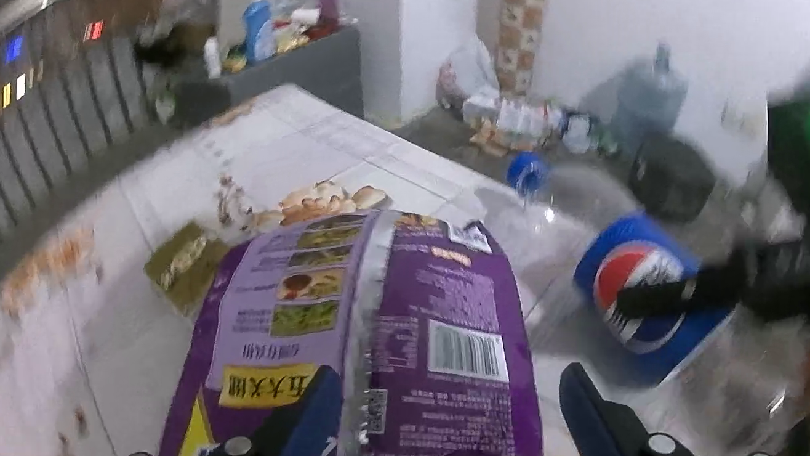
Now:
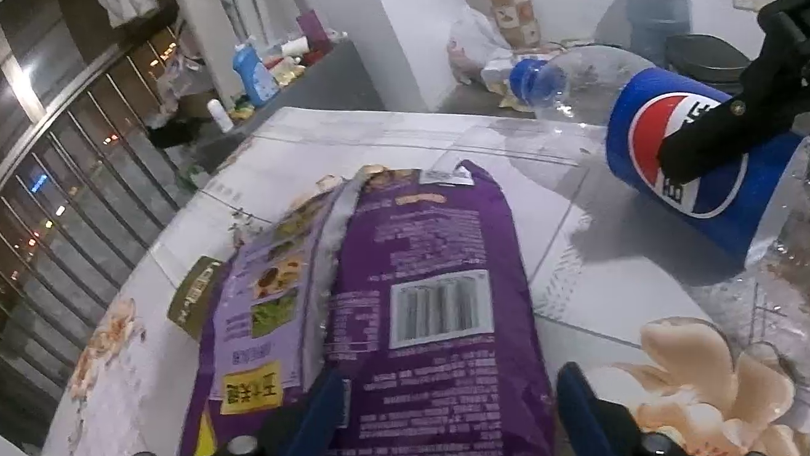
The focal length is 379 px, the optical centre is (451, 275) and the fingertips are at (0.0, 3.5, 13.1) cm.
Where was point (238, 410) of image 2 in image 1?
[240, 404]
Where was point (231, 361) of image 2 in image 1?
[240, 353]
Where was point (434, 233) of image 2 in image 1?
[463, 295]
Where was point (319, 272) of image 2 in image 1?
[362, 294]
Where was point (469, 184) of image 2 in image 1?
[488, 253]
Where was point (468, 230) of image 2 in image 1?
[486, 300]
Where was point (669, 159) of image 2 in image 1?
[624, 301]
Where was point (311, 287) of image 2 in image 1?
[353, 305]
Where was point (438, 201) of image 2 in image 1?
[466, 264]
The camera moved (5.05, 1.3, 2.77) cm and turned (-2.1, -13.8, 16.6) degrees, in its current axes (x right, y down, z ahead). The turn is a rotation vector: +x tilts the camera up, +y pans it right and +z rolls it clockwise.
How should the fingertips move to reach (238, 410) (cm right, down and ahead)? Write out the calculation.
Match in image 1: (240, 404)
Lens distortion: too large to triangulate
Depth ≈ 12.0 cm
Right of the camera ≈ -8.1 cm
Down from the camera ≈ 5.1 cm
Offset = (right, down, depth) - fingertips = (-8.1, 5.1, 12.0) - (0.0, 3.5, 13.1) = (-8.1, 1.6, -1.1) cm
If I closed now, would that point be between the fingertips? no
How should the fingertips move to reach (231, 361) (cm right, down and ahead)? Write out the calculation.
Match in image 1: (240, 353)
Lens distortion: too large to triangulate
Depth ≈ 13.5 cm
Right of the camera ≈ -9.2 cm
Down from the camera ≈ 3.6 cm
Offset = (right, down, depth) - fingertips = (-9.2, 3.6, 13.5) - (0.0, 3.5, 13.1) = (-9.2, 0.1, 0.4) cm
If I closed now, would that point be between the fingertips? no
